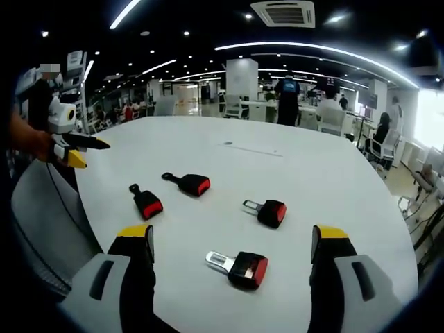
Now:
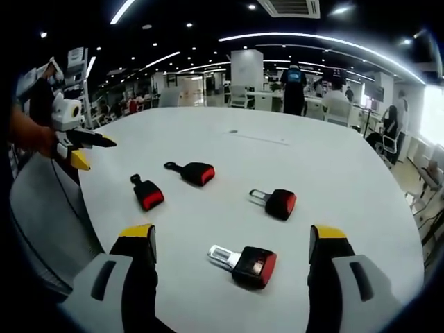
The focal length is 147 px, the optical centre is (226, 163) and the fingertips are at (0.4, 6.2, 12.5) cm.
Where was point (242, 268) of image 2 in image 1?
[237, 271]
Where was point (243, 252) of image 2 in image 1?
[238, 256]
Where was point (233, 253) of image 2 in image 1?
[228, 258]
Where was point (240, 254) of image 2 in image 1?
[235, 258]
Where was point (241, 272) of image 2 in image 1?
[236, 274]
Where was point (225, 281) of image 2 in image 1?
[222, 283]
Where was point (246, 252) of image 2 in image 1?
[240, 256]
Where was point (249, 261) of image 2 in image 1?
[243, 265]
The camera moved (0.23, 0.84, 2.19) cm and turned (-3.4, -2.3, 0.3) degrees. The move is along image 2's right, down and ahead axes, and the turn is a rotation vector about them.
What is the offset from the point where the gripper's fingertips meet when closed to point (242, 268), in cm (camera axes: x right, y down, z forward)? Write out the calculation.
Match in image 1: (237, 271)
Lens distortion: too large to triangulate
Depth: about 14.3 cm
Right of the camera: about 1.9 cm
Down from the camera: about 12.7 cm
From the fingertips = (right, down, depth) - fingertips = (1.9, 12.7, 14.3) - (0.4, 6.2, 12.5) = (1.5, 6.5, 1.8) cm
Between the fingers? no
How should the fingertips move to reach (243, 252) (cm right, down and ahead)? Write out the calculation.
Match in image 1: (238, 256)
Lens distortion: too large to triangulate
Depth: about 16.5 cm
Right of the camera: about 2.2 cm
Down from the camera: about 11.5 cm
From the fingertips = (right, down, depth) - fingertips = (2.2, 11.5, 16.5) - (0.4, 6.2, 12.5) = (1.8, 5.3, 4.0) cm
Between the fingers? no
